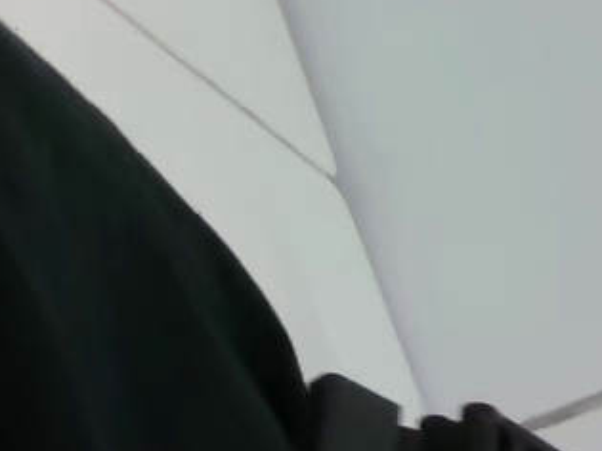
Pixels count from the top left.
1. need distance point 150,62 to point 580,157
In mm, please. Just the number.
348
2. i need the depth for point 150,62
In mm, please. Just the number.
525
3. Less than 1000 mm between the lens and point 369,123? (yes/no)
Yes.
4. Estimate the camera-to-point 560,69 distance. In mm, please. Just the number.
779
